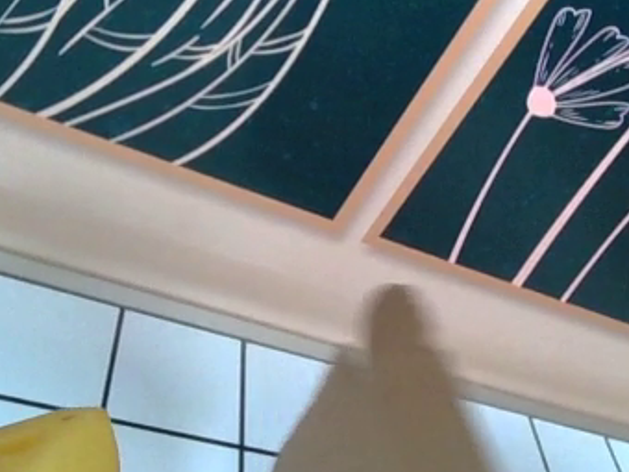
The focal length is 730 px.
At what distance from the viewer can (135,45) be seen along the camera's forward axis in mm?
482

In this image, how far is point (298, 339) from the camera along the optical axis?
25.26 inches

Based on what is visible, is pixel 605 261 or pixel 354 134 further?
pixel 605 261

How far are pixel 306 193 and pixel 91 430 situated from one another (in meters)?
0.482

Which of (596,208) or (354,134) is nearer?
(354,134)

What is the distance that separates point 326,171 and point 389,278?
0.130 metres

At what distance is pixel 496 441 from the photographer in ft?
2.184

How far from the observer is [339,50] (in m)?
0.491

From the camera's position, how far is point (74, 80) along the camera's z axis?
0.496 m

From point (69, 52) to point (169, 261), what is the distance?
19.0 centimetres

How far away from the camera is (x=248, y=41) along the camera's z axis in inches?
19.06

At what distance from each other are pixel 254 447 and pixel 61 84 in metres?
0.286

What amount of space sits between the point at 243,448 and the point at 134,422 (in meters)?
0.079

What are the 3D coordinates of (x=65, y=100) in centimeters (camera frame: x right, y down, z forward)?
(-16.8, -9.2, 50.5)

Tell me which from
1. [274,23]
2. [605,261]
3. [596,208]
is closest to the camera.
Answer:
[274,23]

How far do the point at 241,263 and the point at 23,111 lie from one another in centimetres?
20.2

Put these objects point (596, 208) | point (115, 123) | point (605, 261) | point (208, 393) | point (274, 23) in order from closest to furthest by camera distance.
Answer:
1. point (274, 23)
2. point (115, 123)
3. point (208, 393)
4. point (596, 208)
5. point (605, 261)

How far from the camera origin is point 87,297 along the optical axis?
57.0 cm

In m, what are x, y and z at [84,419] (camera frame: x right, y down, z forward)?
(-0.027, 0.021, 0.091)

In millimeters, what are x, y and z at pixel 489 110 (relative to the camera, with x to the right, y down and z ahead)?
(130, -93, 530)

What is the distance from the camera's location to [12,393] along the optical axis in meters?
0.489

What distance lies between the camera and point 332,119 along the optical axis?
0.527 m

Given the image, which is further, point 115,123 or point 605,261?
point 605,261
